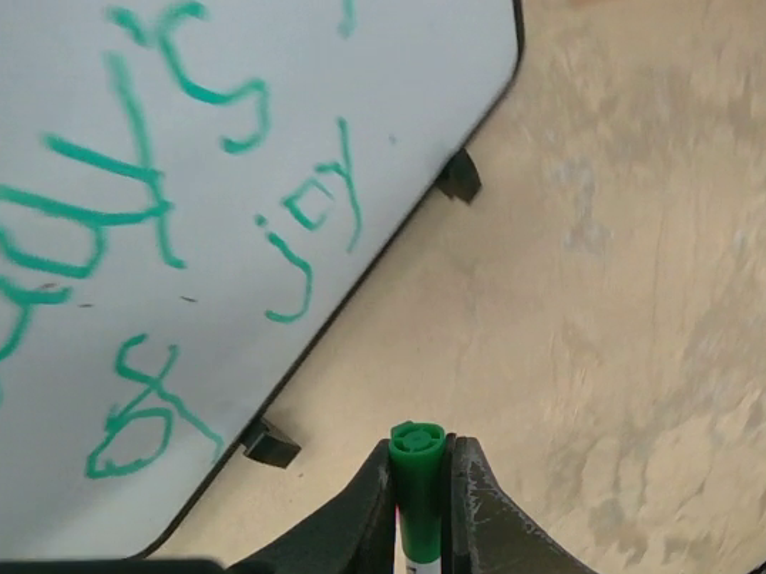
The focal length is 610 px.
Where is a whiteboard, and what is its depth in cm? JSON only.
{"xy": [148, 167], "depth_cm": 16.3}
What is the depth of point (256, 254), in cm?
21.7
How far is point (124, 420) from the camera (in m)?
0.206
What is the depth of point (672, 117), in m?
0.373
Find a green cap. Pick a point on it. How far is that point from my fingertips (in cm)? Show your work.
Where the fingertips would meet: at (433, 451), depth ≈ 14.8 cm
Green cap: at (417, 437), depth ≈ 13.7 cm
Forward = object depth − fingertip depth = 13.7 − 14.8 = -1.1 cm
Right of the fingertips ≈ -0.3 cm
Down from the fingertips ≈ -0.5 cm
Distance = √(forward² + right² + down²) = √((-1.1)² + (-0.3)² + (-0.5)²) = 1.2 cm
